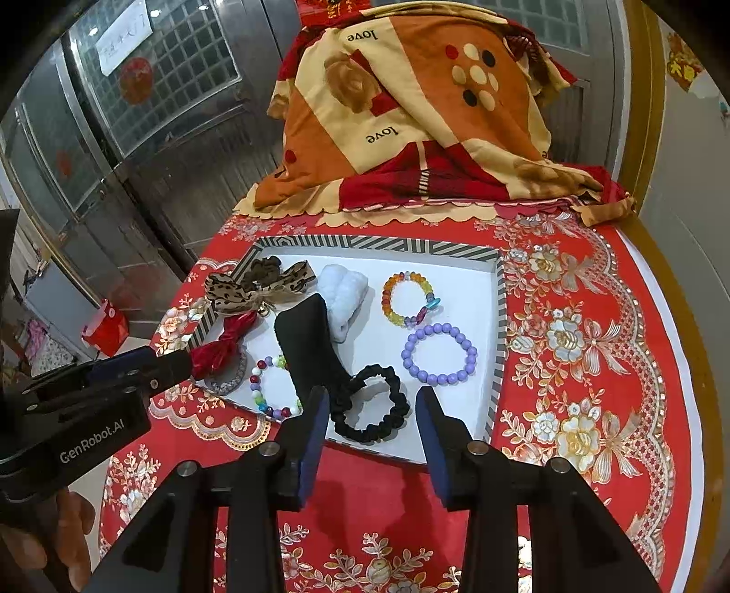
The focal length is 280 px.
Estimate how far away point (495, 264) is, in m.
0.287
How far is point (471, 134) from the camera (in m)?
0.363
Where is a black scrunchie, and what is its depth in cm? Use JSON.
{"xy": [341, 402], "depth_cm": 23.3}
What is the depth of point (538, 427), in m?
0.200
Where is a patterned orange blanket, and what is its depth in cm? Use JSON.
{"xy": [411, 103], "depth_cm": 37.0}
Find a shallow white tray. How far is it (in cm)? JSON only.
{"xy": [465, 277], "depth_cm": 30.6}
